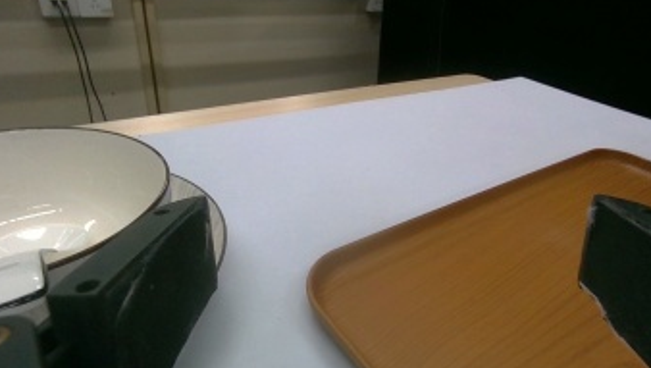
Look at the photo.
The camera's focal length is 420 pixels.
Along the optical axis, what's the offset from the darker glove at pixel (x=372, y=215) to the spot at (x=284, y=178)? Not in the image
How far apart are the spot at (x=384, y=33) and the bowl at pixel (x=35, y=195) in real space, point to point? Approximately 139.2 cm
What is the Euclidean distance between the spot at (x=363, y=70) and the spot at (x=503, y=278)? Approximately 177.7 cm
At what distance from the camera does the spot at (x=436, y=259) appear? Approximately 25.7 cm
